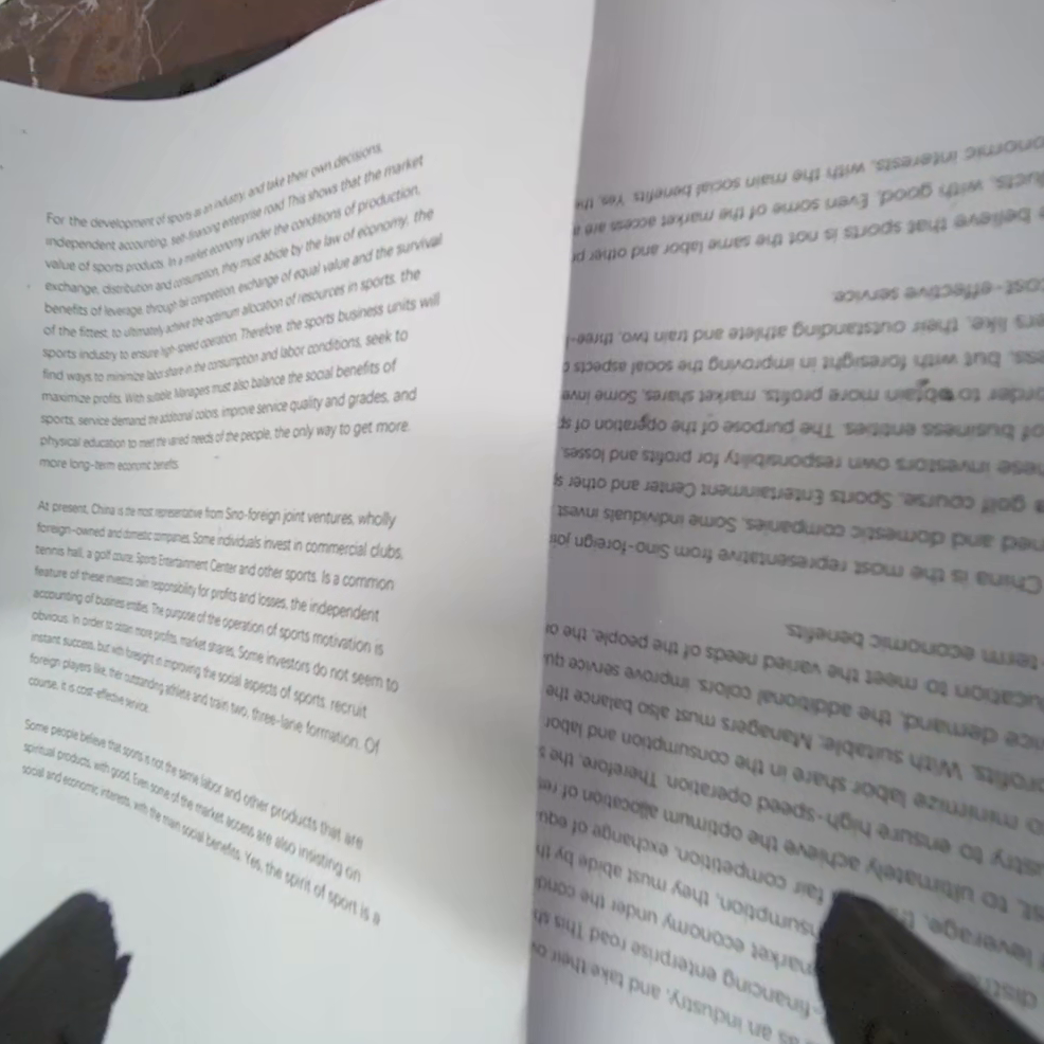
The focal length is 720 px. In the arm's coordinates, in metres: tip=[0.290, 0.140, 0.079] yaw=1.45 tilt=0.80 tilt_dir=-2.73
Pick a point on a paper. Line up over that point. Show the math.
Paper: pixel (248, 283)
Going straight down, the gripper lands at: (594, 830)
Offset right in the image ≈ -0.084 m
Offset up in the image ≈ 0.129 m
Image right, in the arm's axes = (cos(yaw), sin(yaw)) = (cos(1.45), sin(1.45)) = (0.121, 0.993)
Image up, in the arm's axes = (-sin(yaw), cos(yaw)) = (-0.993, 0.121)
Move = offset right × image right + offset up × image up = -0.084 × (0.121, 0.993) + 0.129 × (-0.993, 0.121) = (-0.138, -0.068) m
Target = tip + move = (0.290, 0.140) + (-0.138, -0.068) = (0.152, 0.072) m
Length of the move = √((-0.138)² + (-0.068)²) = 0.154 m
Lined up already (within 0.02 m)? 0.154 ≥ 0.02, so no
